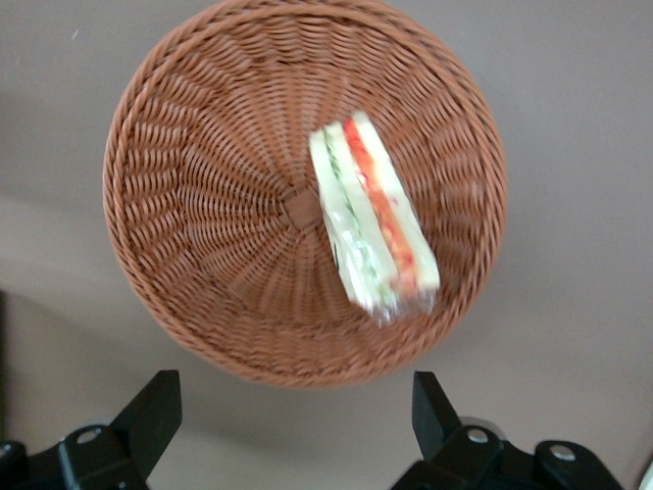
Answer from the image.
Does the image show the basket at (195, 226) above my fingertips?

Yes.

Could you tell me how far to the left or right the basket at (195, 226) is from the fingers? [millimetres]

102 mm left.

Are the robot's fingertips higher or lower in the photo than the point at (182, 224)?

Lower.

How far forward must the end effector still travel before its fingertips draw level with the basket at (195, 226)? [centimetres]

Roughly 18.6 cm.

